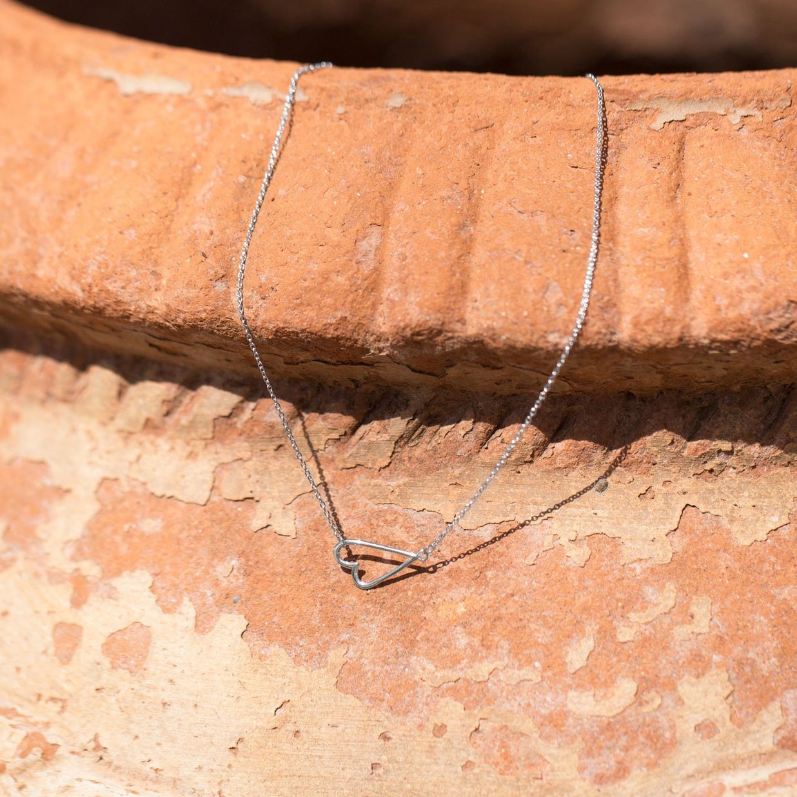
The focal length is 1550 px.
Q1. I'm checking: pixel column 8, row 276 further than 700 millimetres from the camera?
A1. no

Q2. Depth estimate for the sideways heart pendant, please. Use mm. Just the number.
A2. 356

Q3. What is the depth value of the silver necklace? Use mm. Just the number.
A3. 350

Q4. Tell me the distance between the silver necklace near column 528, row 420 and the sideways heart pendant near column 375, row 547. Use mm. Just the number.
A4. 46

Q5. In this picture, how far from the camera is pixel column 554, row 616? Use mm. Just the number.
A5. 345

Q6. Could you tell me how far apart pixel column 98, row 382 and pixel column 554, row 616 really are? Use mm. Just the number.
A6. 126

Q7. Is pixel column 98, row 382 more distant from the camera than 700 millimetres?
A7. no

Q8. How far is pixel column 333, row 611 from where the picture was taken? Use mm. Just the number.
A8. 355

